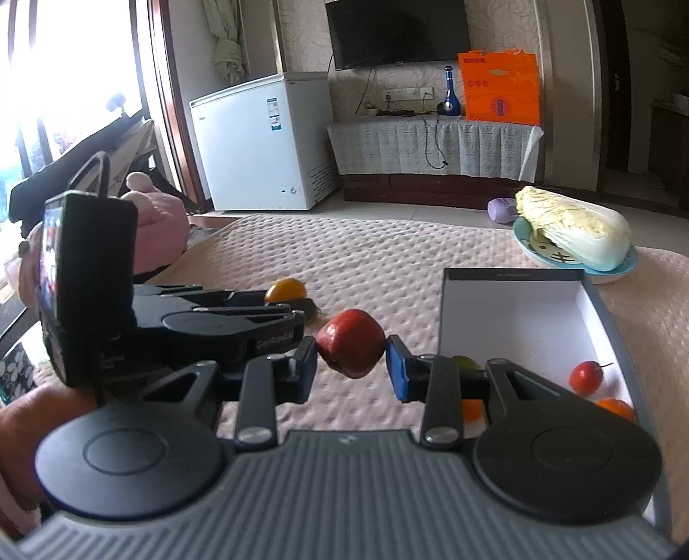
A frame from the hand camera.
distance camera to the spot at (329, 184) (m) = 2.105
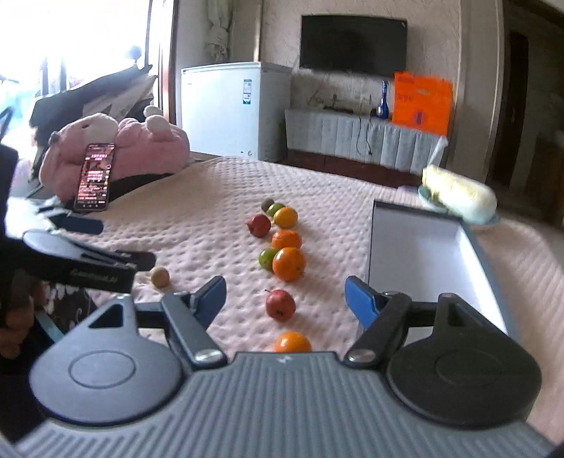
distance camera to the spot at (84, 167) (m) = 0.436
